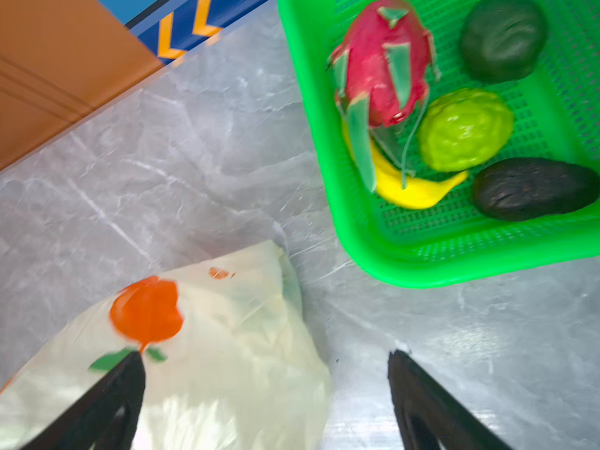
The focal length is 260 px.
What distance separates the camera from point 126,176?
0.46 metres

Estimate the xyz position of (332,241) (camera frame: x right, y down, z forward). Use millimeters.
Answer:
(40, 19, 351)

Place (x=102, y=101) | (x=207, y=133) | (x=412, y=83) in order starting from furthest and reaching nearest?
(x=102, y=101) → (x=207, y=133) → (x=412, y=83)

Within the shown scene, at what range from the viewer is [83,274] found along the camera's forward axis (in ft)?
1.51

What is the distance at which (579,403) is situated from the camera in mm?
281

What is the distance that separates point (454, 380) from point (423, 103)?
27.0 centimetres

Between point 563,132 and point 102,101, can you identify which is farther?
point 102,101

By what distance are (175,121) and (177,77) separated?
0.08 meters

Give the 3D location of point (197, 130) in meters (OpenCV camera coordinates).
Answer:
(-0.176, -0.152, 0.428)

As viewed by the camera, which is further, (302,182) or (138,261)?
(138,261)

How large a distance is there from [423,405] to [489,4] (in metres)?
0.36

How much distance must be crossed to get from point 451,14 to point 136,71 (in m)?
0.54

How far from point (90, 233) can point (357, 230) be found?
1.662 feet

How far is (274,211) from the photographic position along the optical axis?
1.235 feet

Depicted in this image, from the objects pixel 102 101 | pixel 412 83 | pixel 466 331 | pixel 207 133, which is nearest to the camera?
pixel 412 83

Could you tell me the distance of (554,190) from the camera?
25.6 cm

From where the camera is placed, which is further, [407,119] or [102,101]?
[102,101]

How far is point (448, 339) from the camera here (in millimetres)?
310

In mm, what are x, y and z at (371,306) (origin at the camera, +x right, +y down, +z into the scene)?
(82, 90, 332)

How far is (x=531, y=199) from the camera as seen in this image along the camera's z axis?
0.850 feet

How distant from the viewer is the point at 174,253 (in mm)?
411

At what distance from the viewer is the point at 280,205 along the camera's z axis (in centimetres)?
37.5
